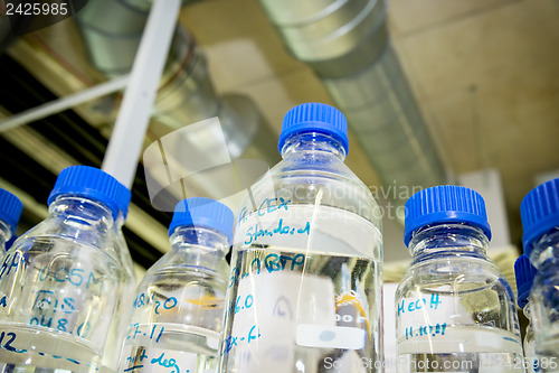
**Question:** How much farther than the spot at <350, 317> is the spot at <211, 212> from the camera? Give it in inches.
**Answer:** Around 4.3 inches, I think.

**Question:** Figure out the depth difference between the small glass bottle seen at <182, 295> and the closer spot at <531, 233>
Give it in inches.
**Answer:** Approximately 3.9 inches.

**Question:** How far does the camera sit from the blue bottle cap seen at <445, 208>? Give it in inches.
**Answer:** About 18.4 inches from the camera.

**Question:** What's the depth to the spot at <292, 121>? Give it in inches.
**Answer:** 19.9 inches from the camera.

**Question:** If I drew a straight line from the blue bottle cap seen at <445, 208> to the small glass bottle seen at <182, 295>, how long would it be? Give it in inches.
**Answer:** My estimate is 7.7 inches.

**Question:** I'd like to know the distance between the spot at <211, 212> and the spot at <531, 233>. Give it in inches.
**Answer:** 9.1 inches or so.

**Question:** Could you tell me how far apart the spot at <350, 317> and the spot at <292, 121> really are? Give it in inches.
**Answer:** I get 5.9 inches.

